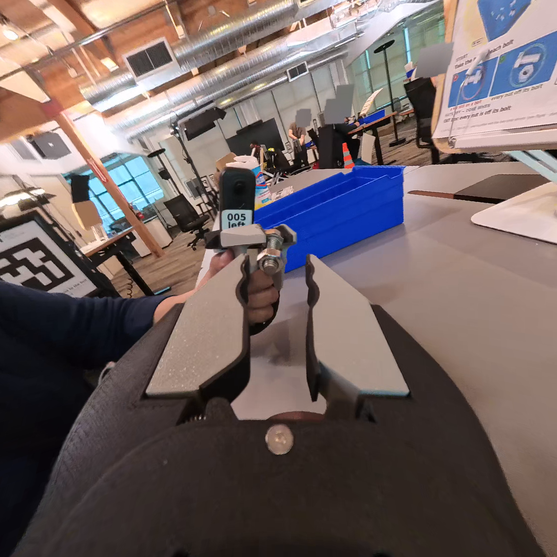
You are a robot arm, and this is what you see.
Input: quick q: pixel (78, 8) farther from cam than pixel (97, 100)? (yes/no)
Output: no
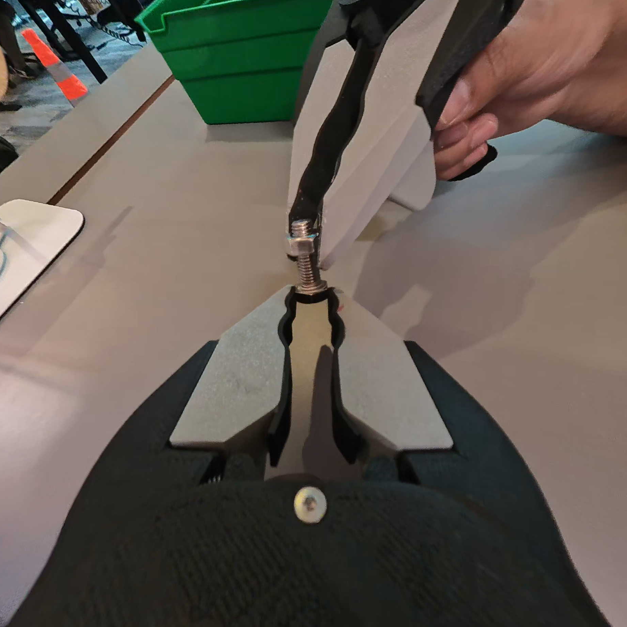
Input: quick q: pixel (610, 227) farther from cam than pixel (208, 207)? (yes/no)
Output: no
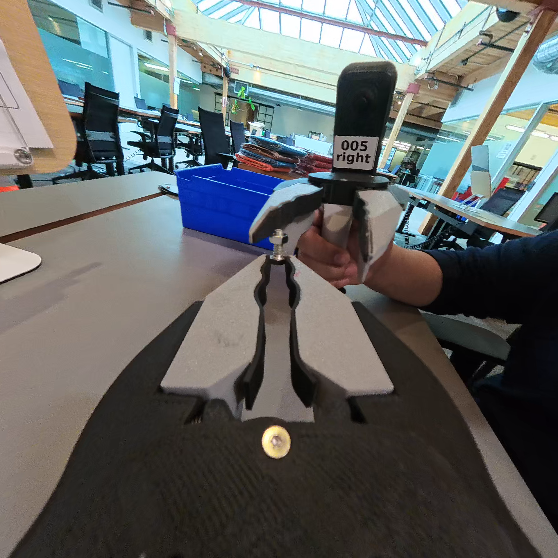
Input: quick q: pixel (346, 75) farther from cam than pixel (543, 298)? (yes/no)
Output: no
